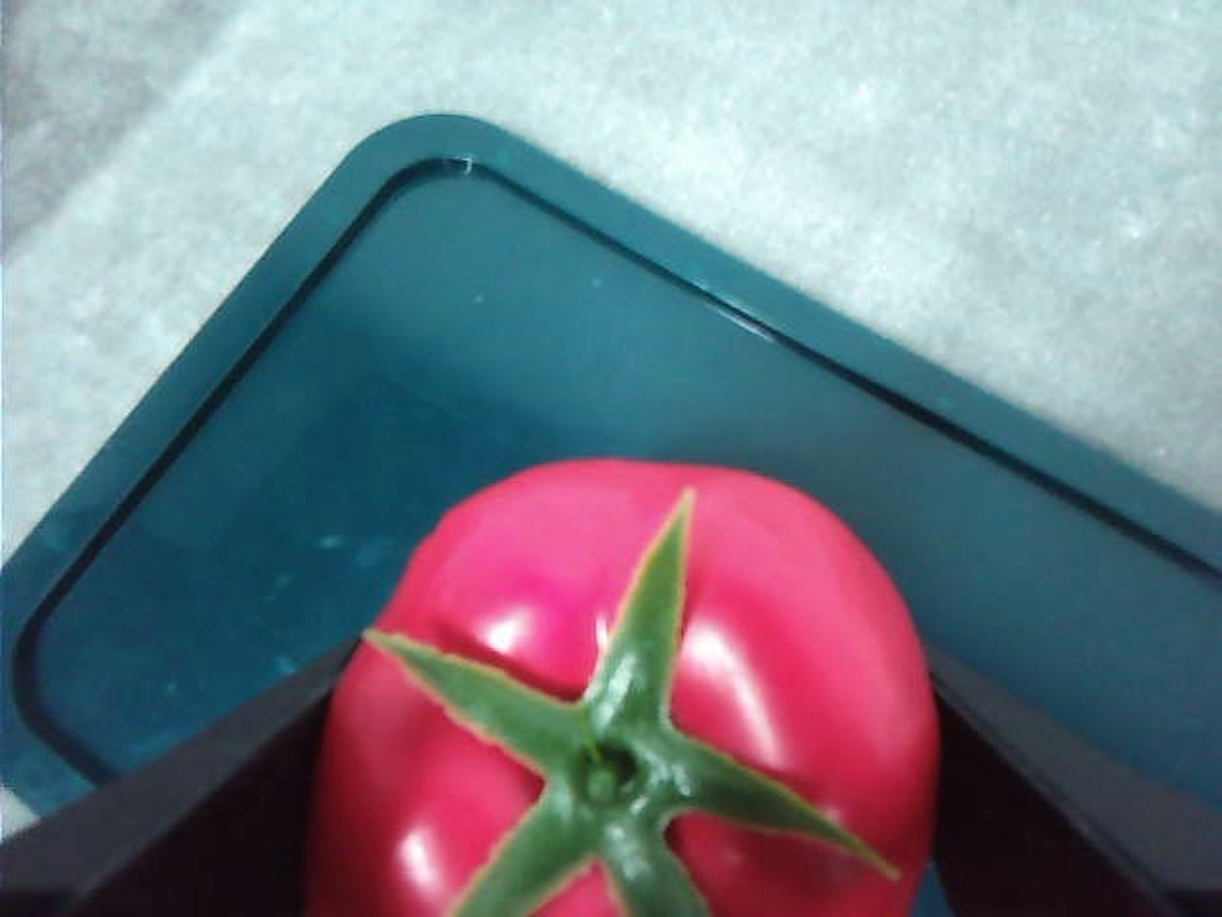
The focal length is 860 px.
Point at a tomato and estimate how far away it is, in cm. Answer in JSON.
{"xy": [764, 631], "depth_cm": 9.0}
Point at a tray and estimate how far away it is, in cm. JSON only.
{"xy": [289, 478], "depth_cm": 17.6}
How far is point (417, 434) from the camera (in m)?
0.177
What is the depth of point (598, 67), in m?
0.205
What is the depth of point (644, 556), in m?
0.092
